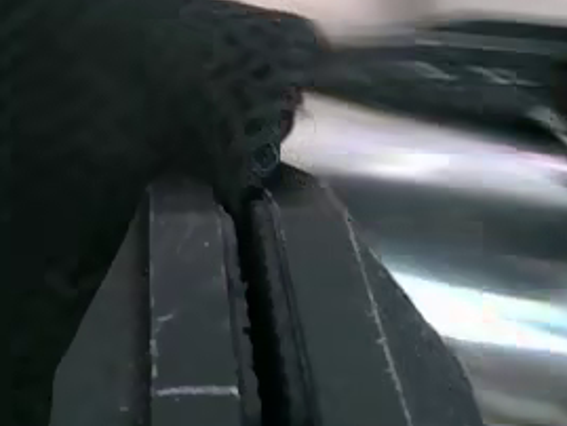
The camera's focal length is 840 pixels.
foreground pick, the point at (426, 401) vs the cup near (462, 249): the point at (426, 401)
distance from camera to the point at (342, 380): 6.4 centimeters
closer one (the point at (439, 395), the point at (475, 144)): the point at (439, 395)
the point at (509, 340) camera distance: 11.5 centimeters
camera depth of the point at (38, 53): 10.6 centimeters
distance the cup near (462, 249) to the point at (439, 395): 5.2 centimeters
